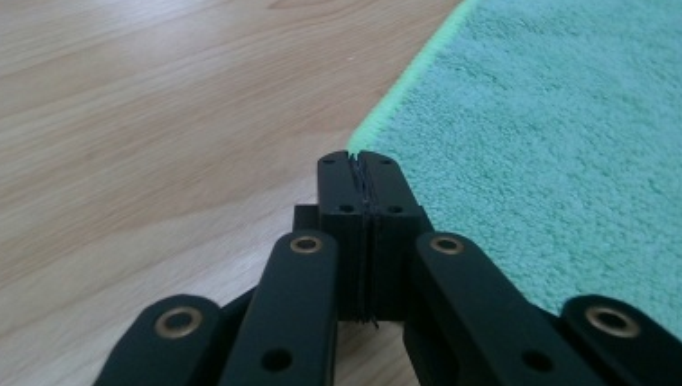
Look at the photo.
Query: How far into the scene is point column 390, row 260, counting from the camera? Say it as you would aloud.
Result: Eight centimetres.
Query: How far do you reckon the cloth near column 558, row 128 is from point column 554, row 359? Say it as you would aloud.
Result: Ten centimetres.
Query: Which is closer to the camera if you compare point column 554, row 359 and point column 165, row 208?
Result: Point column 554, row 359.
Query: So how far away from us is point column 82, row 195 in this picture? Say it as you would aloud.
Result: Ten centimetres.
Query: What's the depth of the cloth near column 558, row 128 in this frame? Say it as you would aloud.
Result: Thirteen centimetres.
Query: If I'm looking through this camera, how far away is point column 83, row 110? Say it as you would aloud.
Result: Twelve centimetres.
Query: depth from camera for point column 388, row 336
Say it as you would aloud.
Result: Ten centimetres.
